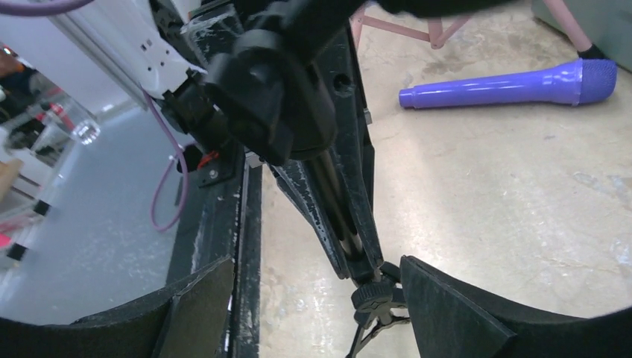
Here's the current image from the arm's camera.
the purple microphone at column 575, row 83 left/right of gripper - Right.
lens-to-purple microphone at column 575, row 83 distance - 0.341 metres.
